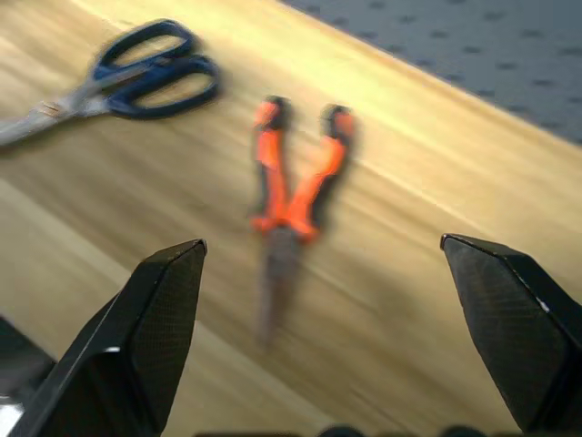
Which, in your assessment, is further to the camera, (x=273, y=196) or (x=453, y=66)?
(x=453, y=66)

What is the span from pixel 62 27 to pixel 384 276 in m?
0.28

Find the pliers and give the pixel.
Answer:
[272,187]

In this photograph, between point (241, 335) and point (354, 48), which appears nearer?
point (241, 335)

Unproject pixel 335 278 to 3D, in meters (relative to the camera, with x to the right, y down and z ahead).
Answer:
(0.025, 0.031, 0.186)

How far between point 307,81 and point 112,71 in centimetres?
12.6

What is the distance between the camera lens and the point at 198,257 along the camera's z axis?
0.10 metres

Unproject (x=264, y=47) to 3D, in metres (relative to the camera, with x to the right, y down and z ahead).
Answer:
(-0.016, -0.122, 0.256)

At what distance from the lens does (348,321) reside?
17.8cm

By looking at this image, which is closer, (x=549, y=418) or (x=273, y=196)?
(x=549, y=418)

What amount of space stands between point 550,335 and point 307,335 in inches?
4.84

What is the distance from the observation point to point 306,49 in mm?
258

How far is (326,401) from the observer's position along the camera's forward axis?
16.2cm

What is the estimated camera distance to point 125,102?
21.5 centimetres

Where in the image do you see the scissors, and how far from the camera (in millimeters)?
[136, 73], 222 millimeters

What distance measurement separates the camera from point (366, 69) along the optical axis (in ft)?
0.83

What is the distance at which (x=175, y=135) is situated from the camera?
0.723ft

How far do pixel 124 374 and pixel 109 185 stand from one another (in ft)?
0.55

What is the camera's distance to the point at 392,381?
0.17 meters
